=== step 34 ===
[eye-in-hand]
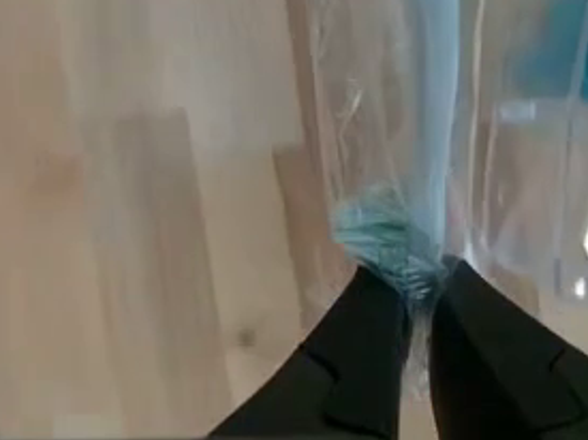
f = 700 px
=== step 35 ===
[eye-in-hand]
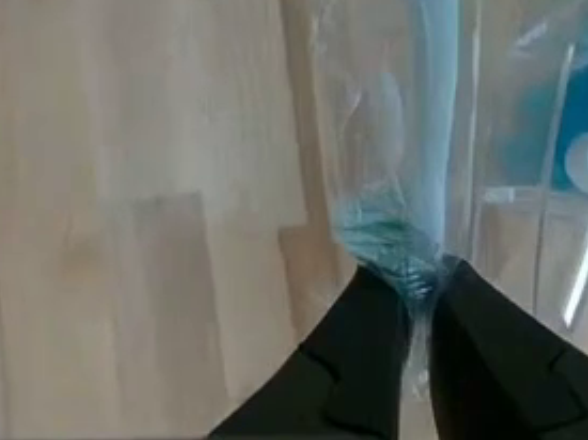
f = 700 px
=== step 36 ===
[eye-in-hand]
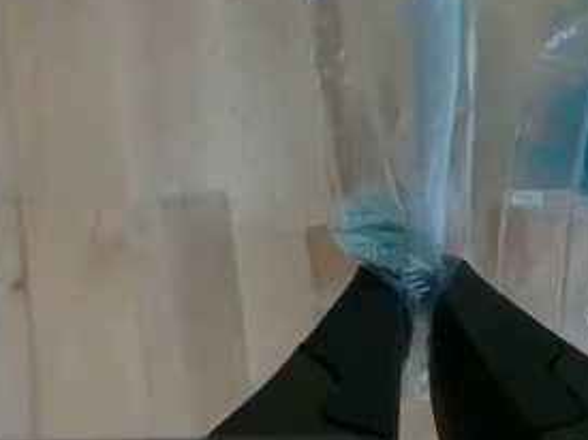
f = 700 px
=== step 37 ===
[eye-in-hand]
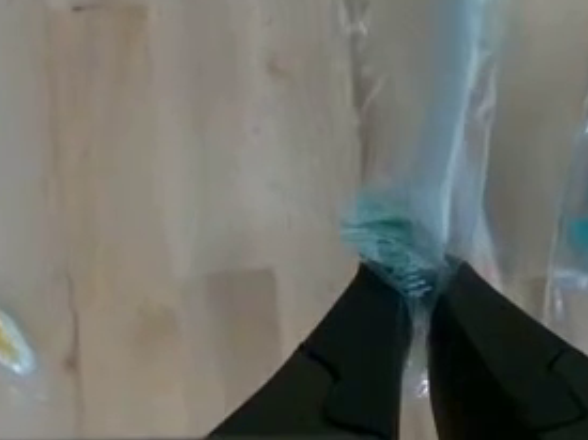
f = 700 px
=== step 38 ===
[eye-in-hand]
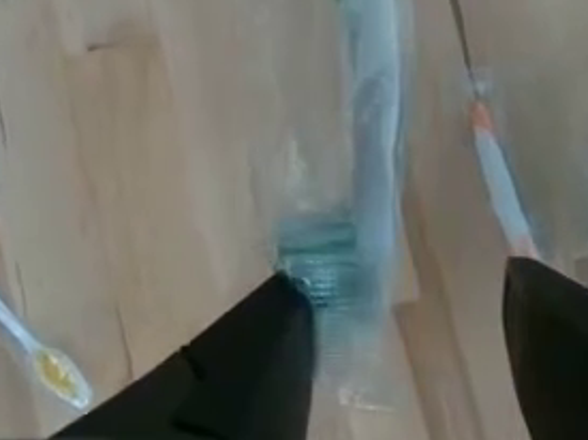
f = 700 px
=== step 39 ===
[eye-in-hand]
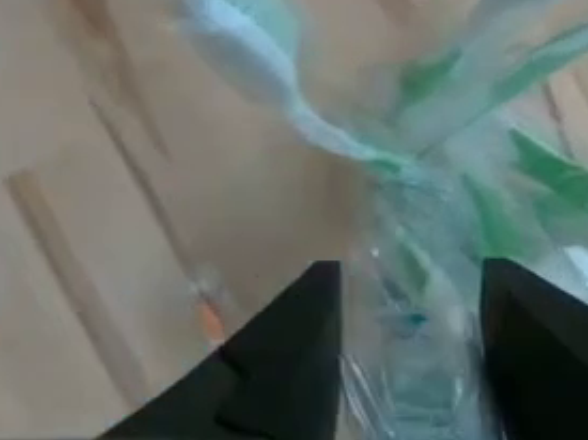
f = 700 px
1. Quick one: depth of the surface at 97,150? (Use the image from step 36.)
30.4 centimetres.
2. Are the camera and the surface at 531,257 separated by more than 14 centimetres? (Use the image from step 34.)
Yep.
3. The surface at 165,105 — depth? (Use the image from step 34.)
27.3 centimetres.
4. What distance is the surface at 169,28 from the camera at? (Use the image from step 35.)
30.2 centimetres.
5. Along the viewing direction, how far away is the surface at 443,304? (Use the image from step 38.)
30.4 centimetres.
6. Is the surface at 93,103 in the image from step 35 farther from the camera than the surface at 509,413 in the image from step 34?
Yep.
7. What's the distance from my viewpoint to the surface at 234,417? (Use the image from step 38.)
6.5 centimetres.
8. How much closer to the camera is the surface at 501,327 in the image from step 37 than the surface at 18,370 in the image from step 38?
24.1 centimetres.
